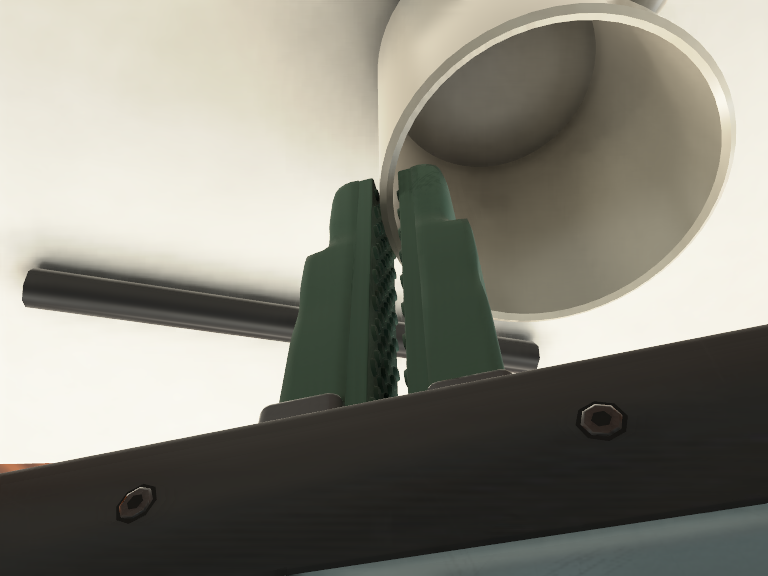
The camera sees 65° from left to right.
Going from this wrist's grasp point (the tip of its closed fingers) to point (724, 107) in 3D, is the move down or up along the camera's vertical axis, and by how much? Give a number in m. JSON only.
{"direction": "up", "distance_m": 0.018}

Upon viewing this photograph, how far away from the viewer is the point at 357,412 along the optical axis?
68 mm

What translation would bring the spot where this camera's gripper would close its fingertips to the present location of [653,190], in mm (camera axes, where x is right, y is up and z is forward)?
(70, 6, 10)

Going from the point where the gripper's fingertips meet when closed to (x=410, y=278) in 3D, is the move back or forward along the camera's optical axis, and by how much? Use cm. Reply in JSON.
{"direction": "back", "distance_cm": 4.3}

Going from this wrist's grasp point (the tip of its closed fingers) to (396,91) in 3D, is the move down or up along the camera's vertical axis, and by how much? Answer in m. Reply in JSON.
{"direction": "up", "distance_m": 0.025}

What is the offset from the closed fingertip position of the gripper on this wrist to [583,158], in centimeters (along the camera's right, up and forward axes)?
(6.3, 2.2, 4.6)

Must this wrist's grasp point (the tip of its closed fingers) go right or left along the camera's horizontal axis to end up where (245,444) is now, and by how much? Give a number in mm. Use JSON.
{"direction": "left", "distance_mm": 19}

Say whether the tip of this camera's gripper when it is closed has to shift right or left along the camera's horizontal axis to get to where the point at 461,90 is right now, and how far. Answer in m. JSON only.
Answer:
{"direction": "right", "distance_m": 0.024}

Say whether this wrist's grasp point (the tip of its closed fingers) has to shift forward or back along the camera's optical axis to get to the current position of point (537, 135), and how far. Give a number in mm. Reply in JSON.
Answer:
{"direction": "forward", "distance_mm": 65}

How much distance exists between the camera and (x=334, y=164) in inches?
8.88

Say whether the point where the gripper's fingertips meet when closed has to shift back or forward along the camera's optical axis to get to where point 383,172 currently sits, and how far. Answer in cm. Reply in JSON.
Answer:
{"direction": "back", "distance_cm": 1.9}

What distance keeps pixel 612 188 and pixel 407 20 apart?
7.7 centimetres

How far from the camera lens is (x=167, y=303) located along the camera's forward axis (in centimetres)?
24.3

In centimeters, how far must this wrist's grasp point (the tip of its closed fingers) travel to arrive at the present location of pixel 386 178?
1.9

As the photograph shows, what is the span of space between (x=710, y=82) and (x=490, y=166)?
10.4cm

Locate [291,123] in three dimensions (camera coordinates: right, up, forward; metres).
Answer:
(-0.033, 0.059, 0.214)

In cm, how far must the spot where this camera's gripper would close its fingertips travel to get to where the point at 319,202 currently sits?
8.9

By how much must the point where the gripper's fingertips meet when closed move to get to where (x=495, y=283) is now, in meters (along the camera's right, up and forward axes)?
(0.029, -0.019, 0.018)

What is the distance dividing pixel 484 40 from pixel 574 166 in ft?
0.310

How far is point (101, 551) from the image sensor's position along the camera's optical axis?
2.46 inches
